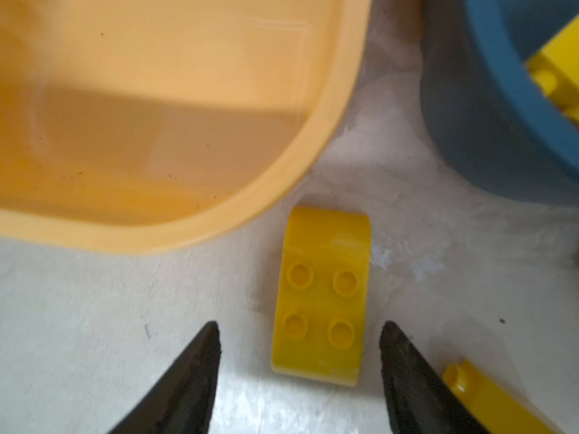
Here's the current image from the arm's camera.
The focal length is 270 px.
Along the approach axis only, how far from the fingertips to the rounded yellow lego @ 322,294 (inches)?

0.4

